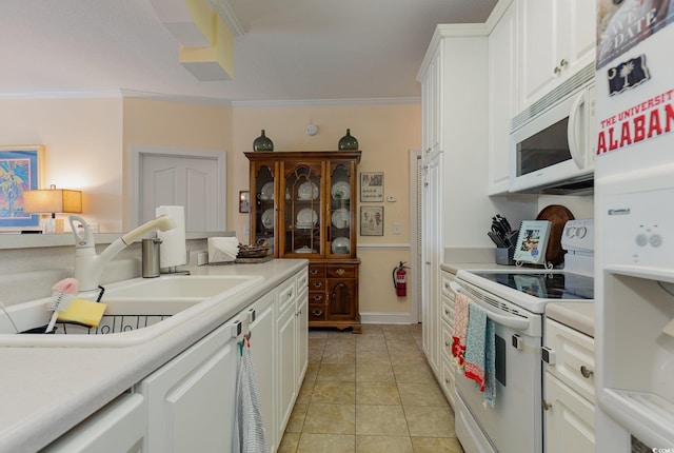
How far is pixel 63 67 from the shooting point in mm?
3016

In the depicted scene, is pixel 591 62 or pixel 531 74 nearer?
pixel 591 62

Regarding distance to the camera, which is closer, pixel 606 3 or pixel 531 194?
pixel 606 3

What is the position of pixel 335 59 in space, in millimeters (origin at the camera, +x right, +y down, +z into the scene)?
(-14, -1463, 2850)

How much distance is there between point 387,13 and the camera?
222 centimetres

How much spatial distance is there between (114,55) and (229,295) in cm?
292

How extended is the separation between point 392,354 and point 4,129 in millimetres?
4713

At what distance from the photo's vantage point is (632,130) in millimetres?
534

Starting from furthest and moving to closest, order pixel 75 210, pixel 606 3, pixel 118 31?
pixel 75 210
pixel 118 31
pixel 606 3

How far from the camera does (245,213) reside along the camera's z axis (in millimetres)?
3828

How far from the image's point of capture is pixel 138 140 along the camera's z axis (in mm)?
3582

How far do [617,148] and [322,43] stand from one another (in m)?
2.51

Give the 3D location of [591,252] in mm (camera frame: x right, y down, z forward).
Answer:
(1183, 120, 1513)

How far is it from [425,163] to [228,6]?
5.73 feet

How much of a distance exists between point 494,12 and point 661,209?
1.96 metres

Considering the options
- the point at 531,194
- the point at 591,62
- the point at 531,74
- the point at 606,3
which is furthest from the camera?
the point at 531,194

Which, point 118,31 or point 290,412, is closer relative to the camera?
point 290,412

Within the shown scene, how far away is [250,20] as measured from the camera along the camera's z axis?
2.31 m

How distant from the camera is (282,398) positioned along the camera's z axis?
1.55 m

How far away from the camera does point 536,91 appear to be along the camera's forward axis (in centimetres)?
157

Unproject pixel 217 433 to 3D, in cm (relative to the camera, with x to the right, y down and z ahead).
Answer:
(-31, 54, 85)

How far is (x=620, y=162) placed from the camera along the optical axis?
0.56 m

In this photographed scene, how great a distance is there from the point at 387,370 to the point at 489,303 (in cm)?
144
